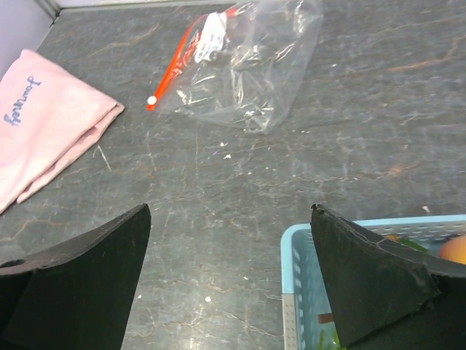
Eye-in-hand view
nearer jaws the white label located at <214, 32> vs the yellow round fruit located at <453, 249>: The yellow round fruit
